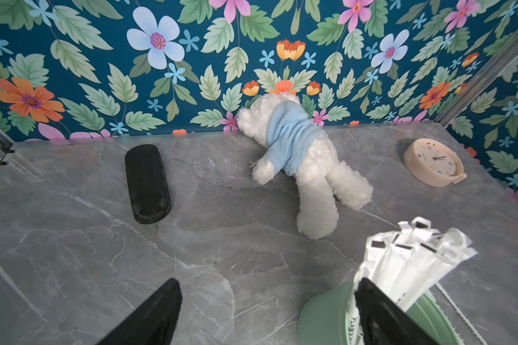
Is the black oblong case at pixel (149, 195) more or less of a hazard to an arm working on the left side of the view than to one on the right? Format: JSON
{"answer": "more"}
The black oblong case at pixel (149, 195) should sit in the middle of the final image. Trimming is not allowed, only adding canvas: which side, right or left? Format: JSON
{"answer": "left"}
